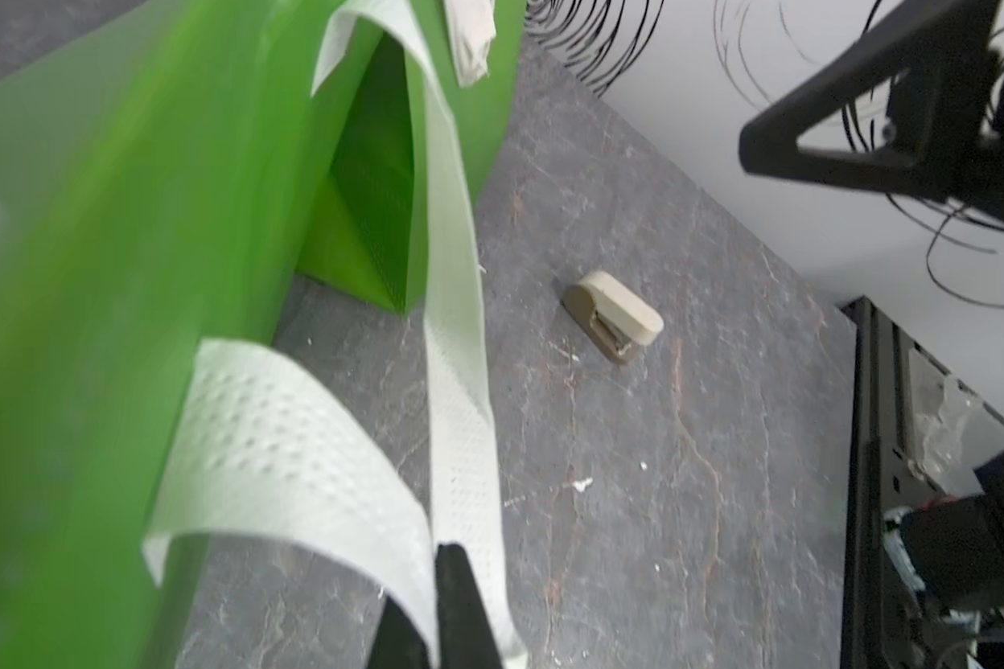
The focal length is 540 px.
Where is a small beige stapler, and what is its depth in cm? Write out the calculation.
Pixel: (619, 320)
Edge pixels: (589, 335), (632, 292)
Span in the image = √((632 − 589)² + (335 − 292)²) = 61 px
Physical span ≈ 4.2 cm
Distance = focal length × physical span ÷ span in the image = 540 × 4.2 ÷ 61 = 37.2 cm
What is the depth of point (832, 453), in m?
0.444
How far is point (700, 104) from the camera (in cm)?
62.6
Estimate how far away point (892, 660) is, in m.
0.337
